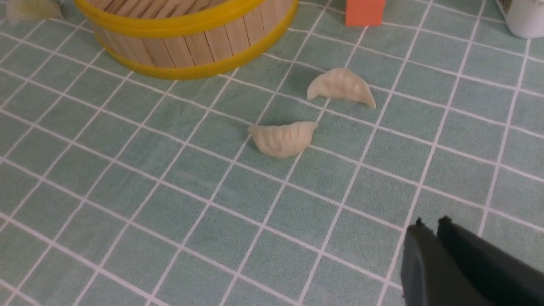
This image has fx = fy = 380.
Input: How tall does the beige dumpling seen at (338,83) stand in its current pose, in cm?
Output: 2.6
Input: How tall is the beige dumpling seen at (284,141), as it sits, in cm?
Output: 2.5
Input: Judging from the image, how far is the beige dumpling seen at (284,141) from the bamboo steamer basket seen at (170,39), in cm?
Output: 13.3
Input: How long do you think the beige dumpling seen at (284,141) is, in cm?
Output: 4.7
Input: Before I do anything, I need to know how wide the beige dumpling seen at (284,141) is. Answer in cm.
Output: 2.7
